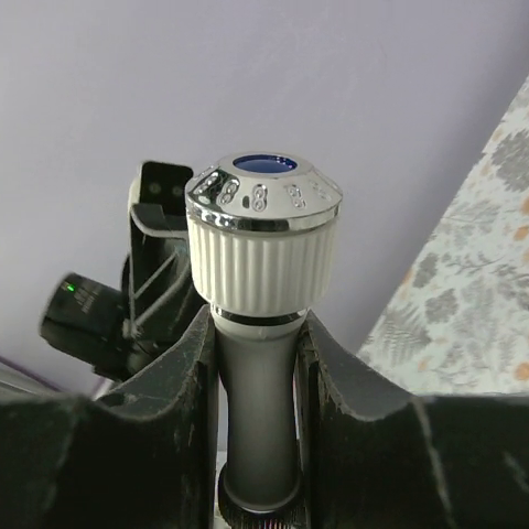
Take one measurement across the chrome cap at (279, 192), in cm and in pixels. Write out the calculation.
True size: about 3.6 cm
Edges: (185, 189), (342, 195)
Size in the image = sqrt((342 - 185)^2 + (195 - 189)^2) = 157 px
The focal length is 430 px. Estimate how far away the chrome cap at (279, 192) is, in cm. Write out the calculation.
Depth = focal length * true size / size in the image = 430 * 3.6 / 157 = 9.9 cm
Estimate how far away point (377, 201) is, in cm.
74.7
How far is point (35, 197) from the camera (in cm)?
71.3
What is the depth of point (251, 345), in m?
0.10
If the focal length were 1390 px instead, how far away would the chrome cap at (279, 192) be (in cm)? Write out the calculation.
Depth = focal length * true size / size in the image = 1390 * 3.6 / 157 = 31.9 cm
